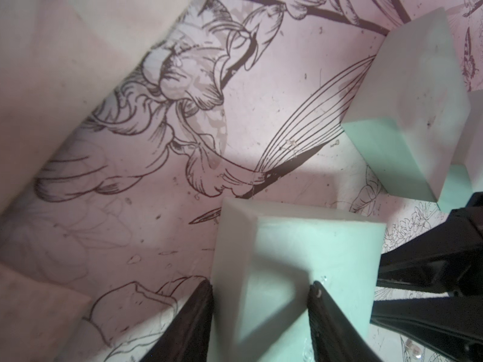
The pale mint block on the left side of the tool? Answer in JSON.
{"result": false}

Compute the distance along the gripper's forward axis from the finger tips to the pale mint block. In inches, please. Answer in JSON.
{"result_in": 2.3}

